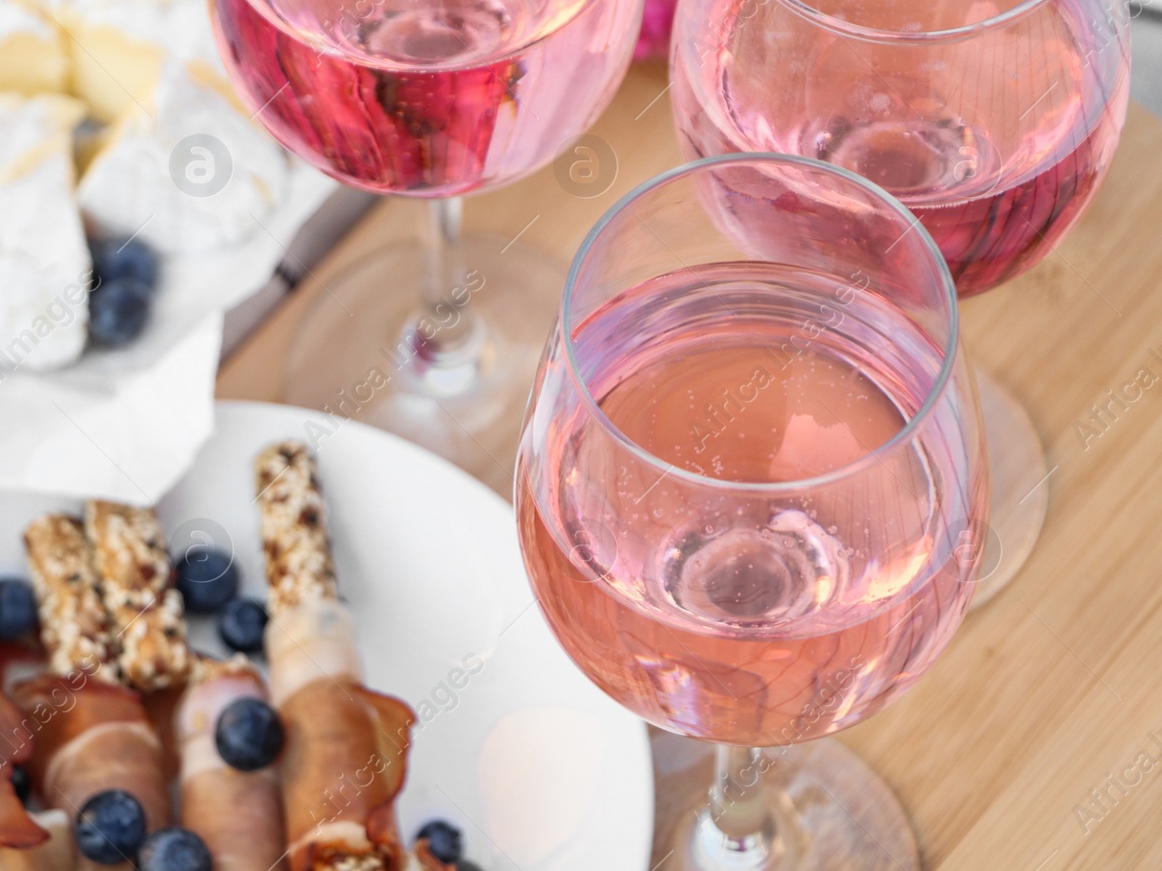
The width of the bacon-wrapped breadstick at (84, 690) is 2.4 cm.
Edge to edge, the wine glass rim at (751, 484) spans 6.2 cm.
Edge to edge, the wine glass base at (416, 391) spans 6.0 cm.
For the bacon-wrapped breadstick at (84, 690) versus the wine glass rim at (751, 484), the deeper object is the bacon-wrapped breadstick.
